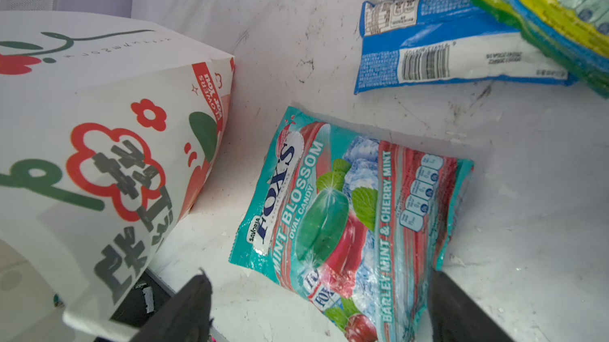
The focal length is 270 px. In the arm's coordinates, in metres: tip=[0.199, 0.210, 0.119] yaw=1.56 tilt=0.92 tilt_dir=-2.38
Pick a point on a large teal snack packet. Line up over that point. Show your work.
Large teal snack packet: at (346, 228)
Where the gripper would land: (404, 243)
Gap right in the picture ≈ -0.036 m
Gap up in the picture ≈ 0.004 m
Picture right, in the arm's axes = (cos(yaw), sin(yaw)) = (cos(1.56), sin(1.56)) = (0.011, 1.000)
Picture up, in the arm's axes = (-sin(yaw), cos(yaw)) = (-1.000, 0.011)
Move = gap right × picture right + gap up × picture up = -0.036 × (0.011, 1.000) + 0.004 × (-1.000, 0.011) = (-0.004, -0.036) m
Goal = tip + move = (0.199, 0.210) + (-0.004, -0.036) = (0.195, 0.174) m
Distance to move = √((-0.004)² + (-0.036)²) = 0.036 m
Lined up to begin with (within 0.02 m)? 0.036 ≥ 0.02, so no
